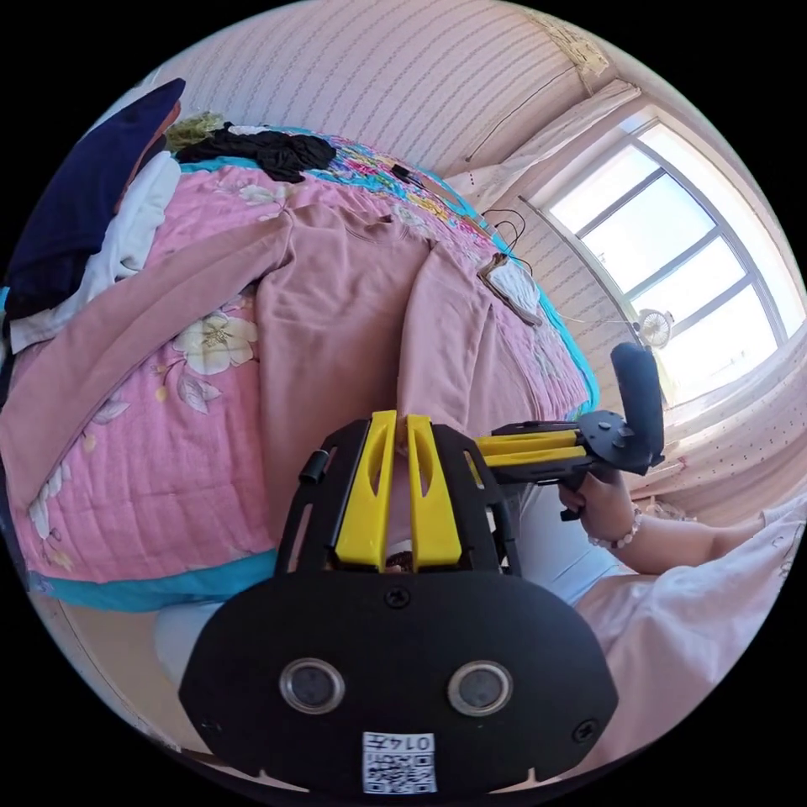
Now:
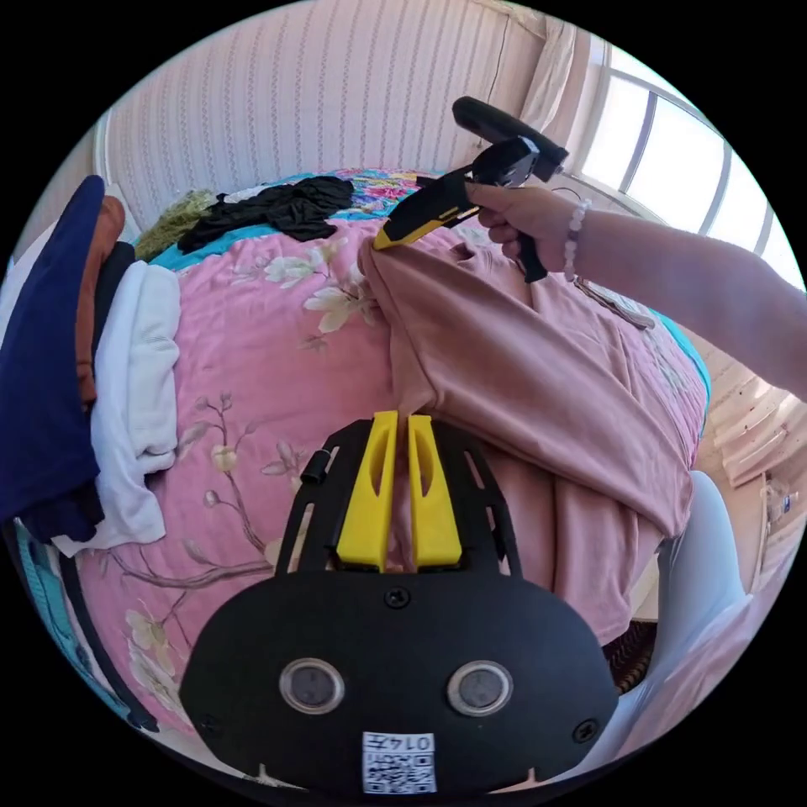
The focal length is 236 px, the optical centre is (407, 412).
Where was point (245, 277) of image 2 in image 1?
[224, 190]
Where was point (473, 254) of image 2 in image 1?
[392, 223]
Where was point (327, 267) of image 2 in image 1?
[284, 201]
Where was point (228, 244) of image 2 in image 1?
[218, 165]
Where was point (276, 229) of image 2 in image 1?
[259, 166]
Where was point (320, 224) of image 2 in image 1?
[294, 172]
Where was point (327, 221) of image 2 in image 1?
[300, 172]
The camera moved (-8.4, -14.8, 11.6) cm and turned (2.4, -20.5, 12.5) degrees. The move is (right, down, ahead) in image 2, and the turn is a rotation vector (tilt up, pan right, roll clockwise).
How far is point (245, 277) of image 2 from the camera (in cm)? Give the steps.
Match in image 1: (224, 190)
Lens distortion: too large to triangulate
Depth ≈ 31.0 cm
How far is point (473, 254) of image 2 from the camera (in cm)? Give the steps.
Match in image 1: (392, 223)
Lens distortion: too large to triangulate
Depth ≈ 36.2 cm
